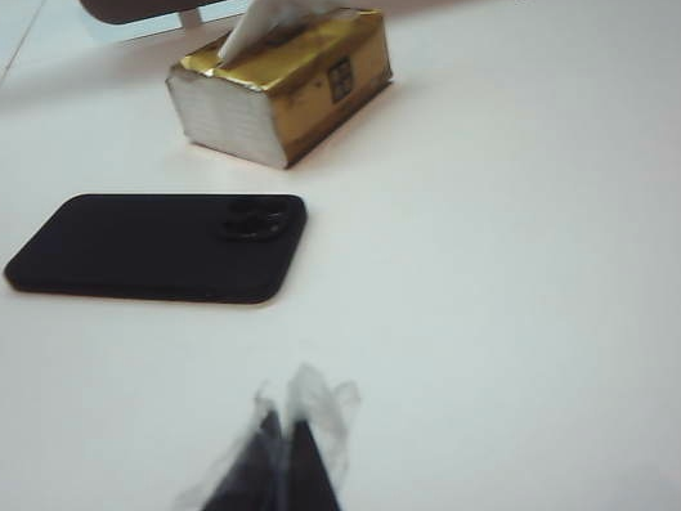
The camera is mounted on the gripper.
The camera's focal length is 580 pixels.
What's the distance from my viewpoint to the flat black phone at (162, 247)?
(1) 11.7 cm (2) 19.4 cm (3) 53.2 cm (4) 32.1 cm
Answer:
(4)
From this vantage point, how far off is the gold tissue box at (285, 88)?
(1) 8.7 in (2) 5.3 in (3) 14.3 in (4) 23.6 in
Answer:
(3)
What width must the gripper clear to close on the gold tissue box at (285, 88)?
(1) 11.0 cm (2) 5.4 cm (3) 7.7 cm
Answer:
(3)
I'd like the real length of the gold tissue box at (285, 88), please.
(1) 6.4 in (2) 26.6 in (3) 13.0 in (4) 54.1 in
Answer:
(1)
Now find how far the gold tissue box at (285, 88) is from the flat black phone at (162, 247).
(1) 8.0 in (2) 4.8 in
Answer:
(2)
